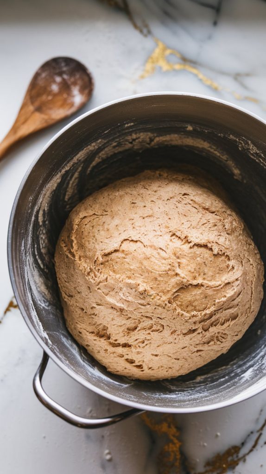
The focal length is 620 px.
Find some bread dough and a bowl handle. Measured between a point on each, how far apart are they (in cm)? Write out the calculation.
Bread dough: at (157, 274), depth ~ 51.8 cm
Bowl handle: at (68, 414), depth ~ 48.5 cm
Difference in the image plane ~ 12.8 cm
Depth difference = 51.8 - 48.5 = 3.3 cm
Distance = sqrt(difference in the image plane**2 + depth difference**2) = sqrt(12.8**2 + 3.3**2) = 13.2 cm
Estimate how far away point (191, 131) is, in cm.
54.7
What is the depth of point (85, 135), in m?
0.523
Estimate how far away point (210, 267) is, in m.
0.528
